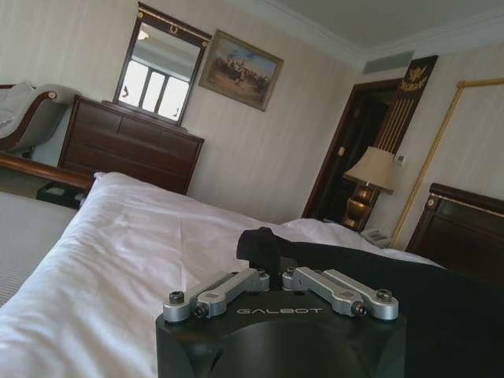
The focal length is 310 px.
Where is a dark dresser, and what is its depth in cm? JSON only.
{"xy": [111, 138], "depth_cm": 274.5}
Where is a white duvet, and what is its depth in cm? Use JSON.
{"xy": [140, 242], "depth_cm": 89.3}
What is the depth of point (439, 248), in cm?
213.3
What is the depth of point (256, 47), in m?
3.347
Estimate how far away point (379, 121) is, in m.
3.686
